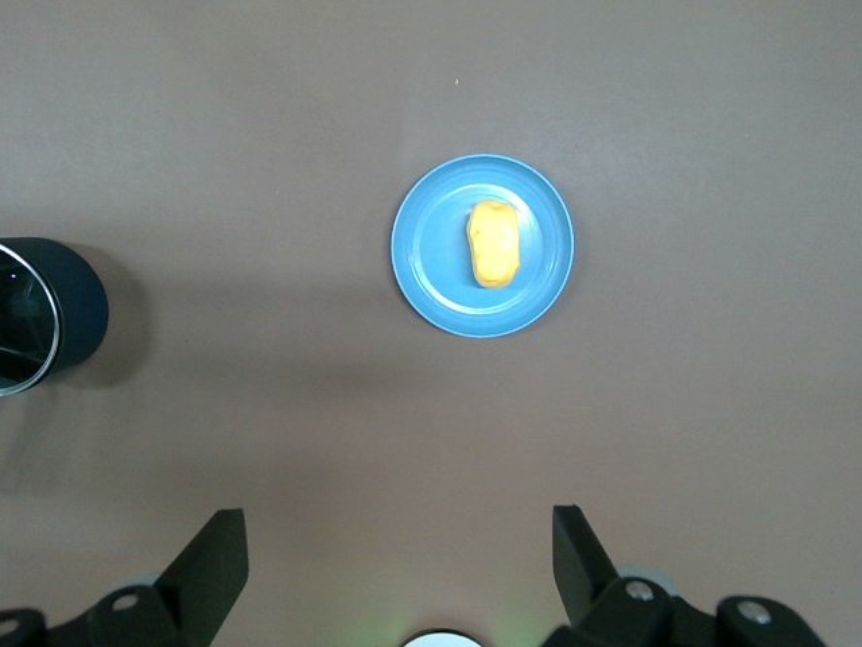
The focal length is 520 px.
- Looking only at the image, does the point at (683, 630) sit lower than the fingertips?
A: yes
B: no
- A
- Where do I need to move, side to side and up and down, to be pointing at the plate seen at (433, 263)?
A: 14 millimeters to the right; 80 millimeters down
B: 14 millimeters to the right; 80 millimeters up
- B
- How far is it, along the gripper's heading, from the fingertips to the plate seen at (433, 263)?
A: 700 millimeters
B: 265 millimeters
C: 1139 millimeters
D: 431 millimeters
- D
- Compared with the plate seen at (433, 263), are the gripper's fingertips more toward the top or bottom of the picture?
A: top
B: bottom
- B
